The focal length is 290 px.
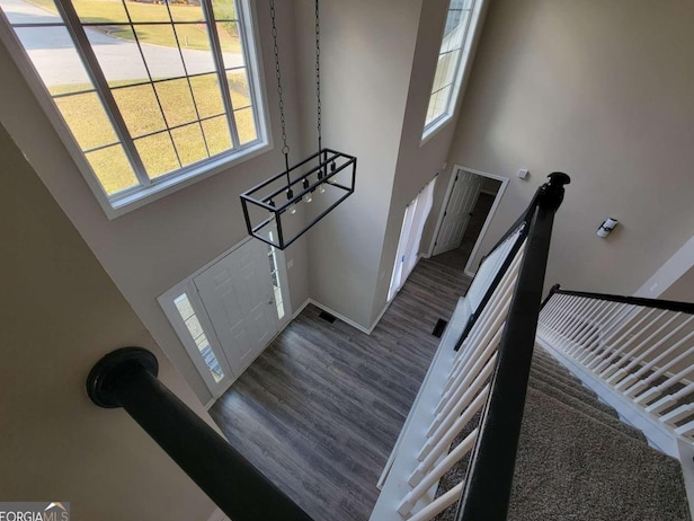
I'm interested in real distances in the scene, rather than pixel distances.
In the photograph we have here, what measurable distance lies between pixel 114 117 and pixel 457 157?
4587 millimetres

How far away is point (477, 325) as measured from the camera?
1.72 metres

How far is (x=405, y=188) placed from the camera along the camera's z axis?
144 inches

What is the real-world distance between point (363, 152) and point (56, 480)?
309cm

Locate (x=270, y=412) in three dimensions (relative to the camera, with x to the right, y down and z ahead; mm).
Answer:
(-944, 1880, 3692)

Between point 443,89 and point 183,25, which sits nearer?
point 183,25

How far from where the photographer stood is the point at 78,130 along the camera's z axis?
1785 mm

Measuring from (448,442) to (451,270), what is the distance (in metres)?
5.29

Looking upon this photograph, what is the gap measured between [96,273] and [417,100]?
3.07 metres

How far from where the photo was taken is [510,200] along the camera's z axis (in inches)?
190

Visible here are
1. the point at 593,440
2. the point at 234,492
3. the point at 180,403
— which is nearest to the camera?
the point at 234,492

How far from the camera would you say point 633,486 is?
1272 mm

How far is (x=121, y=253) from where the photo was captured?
2.11 meters

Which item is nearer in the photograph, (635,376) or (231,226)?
(635,376)

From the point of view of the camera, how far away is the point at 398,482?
139 centimetres

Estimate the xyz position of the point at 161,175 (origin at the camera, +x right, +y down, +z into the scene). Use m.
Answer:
(-1.43, -0.66, 2.29)

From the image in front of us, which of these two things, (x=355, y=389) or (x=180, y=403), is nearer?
(x=180, y=403)

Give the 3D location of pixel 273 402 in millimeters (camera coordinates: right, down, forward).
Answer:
(-940, 1799, 3785)

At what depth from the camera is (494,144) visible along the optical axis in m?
4.55

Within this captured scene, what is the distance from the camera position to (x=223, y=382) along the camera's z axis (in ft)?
12.4

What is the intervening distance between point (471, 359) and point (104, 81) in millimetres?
2597

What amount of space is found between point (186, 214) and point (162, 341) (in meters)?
1.20

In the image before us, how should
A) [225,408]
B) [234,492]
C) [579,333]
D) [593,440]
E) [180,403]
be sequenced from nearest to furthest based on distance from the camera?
[234,492] < [180,403] < [593,440] < [579,333] < [225,408]
